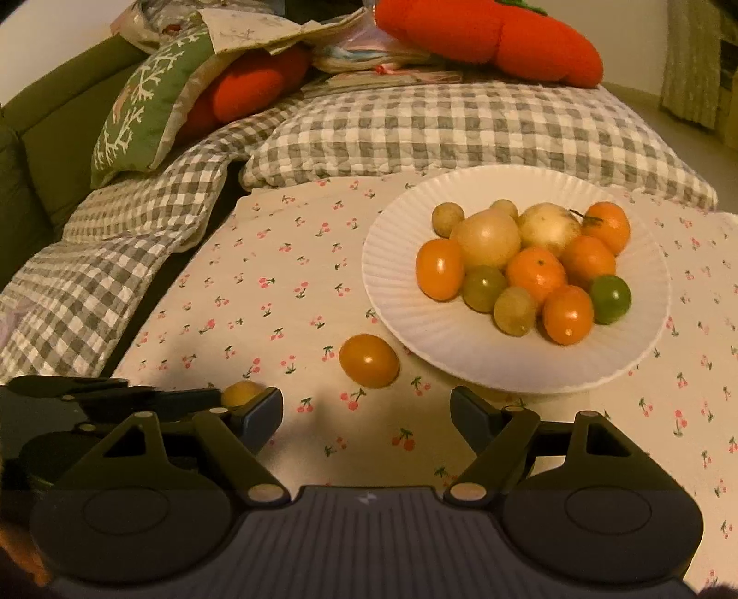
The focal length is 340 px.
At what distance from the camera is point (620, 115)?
0.269 meters

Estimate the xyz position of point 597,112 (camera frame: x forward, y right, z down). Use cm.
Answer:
(27.6, 26.5, -23.0)

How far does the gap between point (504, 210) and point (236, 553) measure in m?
0.249

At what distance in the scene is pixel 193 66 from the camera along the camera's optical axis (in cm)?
36.9

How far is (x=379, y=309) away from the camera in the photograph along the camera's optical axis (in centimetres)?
19.0

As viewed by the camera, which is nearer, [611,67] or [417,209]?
[417,209]

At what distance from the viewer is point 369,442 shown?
0.613 feet

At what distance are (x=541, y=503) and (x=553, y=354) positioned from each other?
0.134 metres

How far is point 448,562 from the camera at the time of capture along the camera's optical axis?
0.128 ft

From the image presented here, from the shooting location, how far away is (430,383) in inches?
7.94

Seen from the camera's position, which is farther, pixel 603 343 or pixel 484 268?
pixel 484 268

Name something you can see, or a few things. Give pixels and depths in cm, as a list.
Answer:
- green embroidered pillow (142, 106): 35.4 cm
- puffy grey-and-white checked quilt (461, 124): 31.7 cm
- plush red cushion (498, 36): 29.7 cm
- glossy orange tomato (369, 360): 19.2 cm
- half-hidden yellow bump (240, 392): 18.6 cm
- plate (415, 322): 18.9 cm

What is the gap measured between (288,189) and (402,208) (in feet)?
0.622

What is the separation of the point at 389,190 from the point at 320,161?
0.104 m

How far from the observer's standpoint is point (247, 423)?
0.319 feet

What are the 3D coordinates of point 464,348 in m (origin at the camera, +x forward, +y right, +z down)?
(0.177, 0.052, 0.019)

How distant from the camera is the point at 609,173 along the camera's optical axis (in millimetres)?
275
